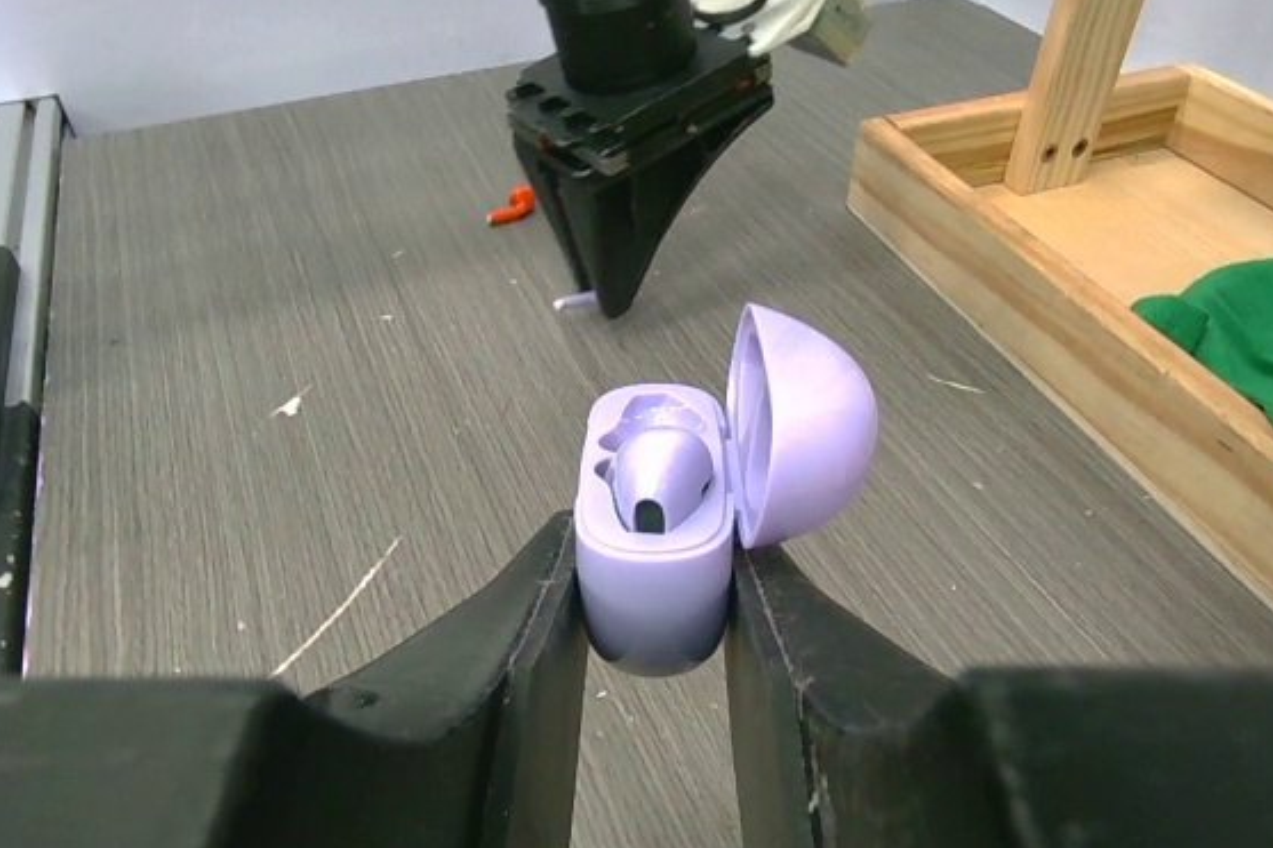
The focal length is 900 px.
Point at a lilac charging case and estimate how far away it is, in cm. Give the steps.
Pixel: (705, 478)
Opposite edges: (582, 605), (827, 339)
Apparent span = √((827 − 582)² + (605 − 339)²) = 362 px
Physical span ≈ 4.6 cm
Distance = focal length × physical span ÷ apparent span = 900 × 4.6 ÷ 362 = 11.4 cm
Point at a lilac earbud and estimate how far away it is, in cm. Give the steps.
Pixel: (659, 474)
Opposite edges: (660, 428), (660, 533)
Apparent span = 533 − 428 = 105 px
Physical span ≈ 1.4 cm
Distance = focal length × physical span ÷ apparent span = 900 × 1.4 ÷ 105 = 12.0 cm
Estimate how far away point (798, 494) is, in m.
0.105
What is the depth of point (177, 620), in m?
0.307
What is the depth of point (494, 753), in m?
0.069
